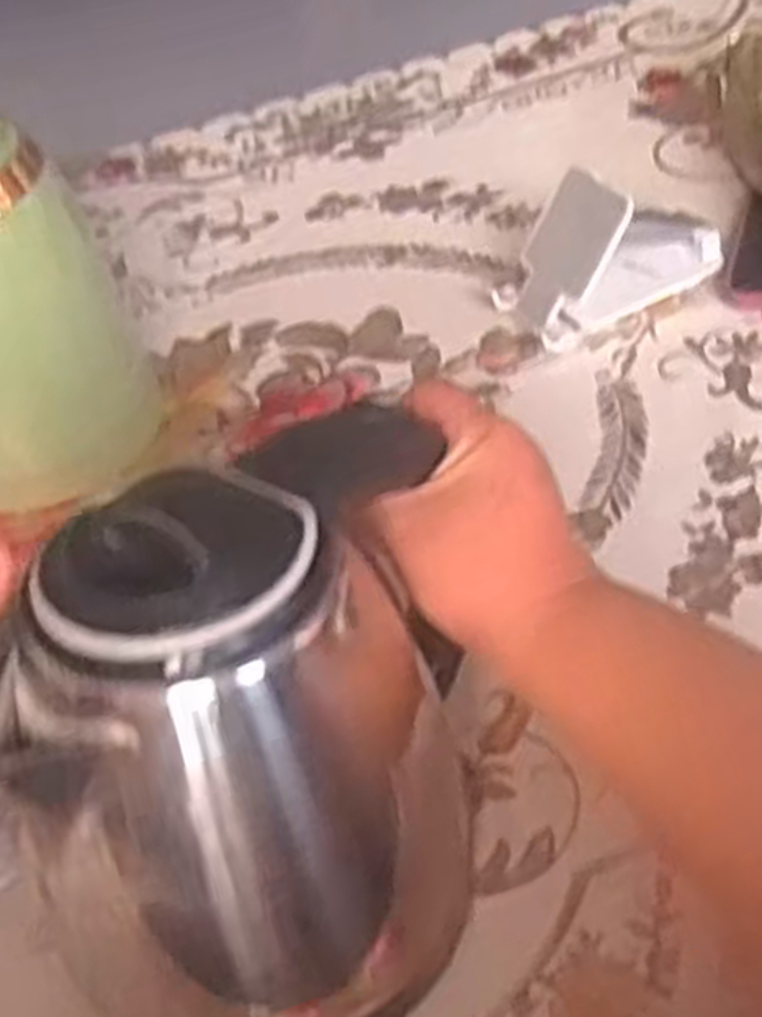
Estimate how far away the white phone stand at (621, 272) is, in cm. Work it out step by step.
Edge pixels: (646, 208), (557, 353)
True size ≈ 10.3 cm
Size in the image = √((646 - 557)² + (353 - 208)²) = 170 px
Focal length ≈ 1220 px
Depth = focal length × true size / size in the image = 1220 × 10.3 / 170 = 73.9 cm
